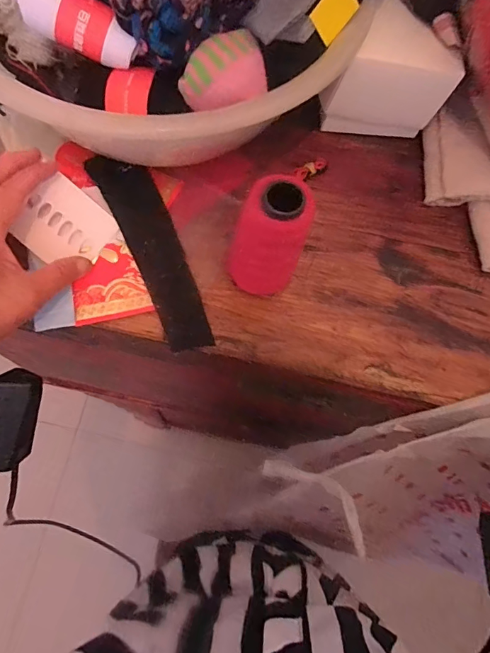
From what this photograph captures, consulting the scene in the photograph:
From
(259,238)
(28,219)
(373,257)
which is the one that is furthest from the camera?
(373,257)

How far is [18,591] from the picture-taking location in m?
1.12

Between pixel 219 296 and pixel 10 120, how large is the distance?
0.839 ft

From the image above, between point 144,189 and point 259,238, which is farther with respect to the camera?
point 144,189

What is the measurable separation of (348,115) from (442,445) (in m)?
0.29

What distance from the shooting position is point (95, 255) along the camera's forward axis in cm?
33.7

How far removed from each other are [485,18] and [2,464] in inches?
18.52

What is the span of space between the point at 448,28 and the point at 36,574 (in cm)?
140.8

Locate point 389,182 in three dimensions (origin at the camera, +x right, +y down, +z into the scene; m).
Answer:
(0.132, -0.134, 0.391)

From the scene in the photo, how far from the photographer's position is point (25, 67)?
0.33 meters

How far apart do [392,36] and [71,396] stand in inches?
46.85

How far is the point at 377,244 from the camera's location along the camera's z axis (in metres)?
0.37

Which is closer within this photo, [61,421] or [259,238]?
[259,238]

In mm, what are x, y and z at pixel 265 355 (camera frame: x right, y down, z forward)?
(16, 22, 336)

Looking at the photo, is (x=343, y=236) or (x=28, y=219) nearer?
(x=28, y=219)

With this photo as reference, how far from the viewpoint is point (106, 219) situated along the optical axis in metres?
0.34

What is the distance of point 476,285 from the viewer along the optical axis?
0.37m

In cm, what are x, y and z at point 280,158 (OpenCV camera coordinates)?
(3.4, -16.0, 39.3)

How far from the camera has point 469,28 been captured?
0.31 metres

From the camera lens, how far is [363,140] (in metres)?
0.40

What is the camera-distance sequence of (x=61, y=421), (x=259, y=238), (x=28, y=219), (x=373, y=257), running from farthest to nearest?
1. (x=61, y=421)
2. (x=373, y=257)
3. (x=28, y=219)
4. (x=259, y=238)

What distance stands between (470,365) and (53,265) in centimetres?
33.2

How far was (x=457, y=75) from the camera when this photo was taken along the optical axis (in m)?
0.34
